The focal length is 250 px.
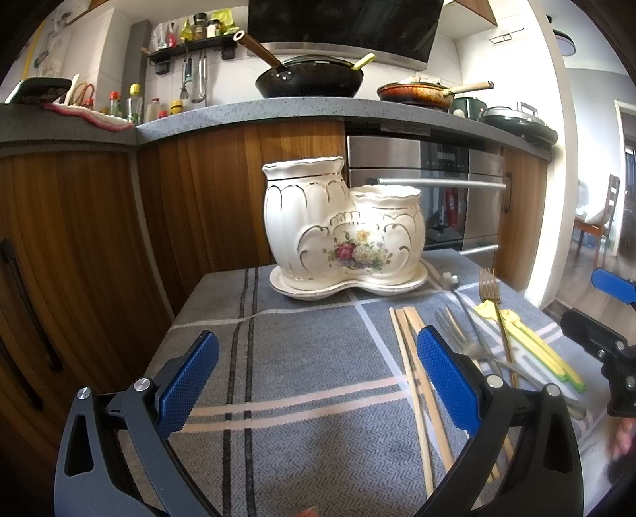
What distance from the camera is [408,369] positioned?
173 millimetres

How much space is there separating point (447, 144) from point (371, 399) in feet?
2.186

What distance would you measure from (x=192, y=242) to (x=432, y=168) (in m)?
0.619

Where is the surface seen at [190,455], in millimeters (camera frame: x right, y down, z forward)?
(-82, 123, 103)

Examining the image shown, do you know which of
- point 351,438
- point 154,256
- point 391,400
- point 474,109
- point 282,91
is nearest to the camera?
point 351,438

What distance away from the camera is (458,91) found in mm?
598

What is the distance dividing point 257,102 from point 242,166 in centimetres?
13.9

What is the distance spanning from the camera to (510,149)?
60.1cm

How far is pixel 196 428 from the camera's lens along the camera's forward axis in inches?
4.92

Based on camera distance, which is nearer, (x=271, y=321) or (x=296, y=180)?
(x=296, y=180)

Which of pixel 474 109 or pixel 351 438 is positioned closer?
pixel 351 438

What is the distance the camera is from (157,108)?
672 mm

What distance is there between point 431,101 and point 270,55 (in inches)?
22.97

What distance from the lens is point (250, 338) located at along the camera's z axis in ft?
0.721

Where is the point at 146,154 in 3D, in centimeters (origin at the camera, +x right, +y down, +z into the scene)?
(-36.6, -23.2, 38.8)

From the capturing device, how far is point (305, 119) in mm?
447

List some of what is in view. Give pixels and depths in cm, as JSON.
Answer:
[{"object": "grey checked cloth", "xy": [302, 358], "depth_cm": 19.6}, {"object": "chopsticks", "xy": [424, 384], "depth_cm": 15.5}, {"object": "cream two-pot ceramic utensil holder", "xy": [342, 231], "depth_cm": 23.3}]

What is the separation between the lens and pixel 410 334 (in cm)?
21.1
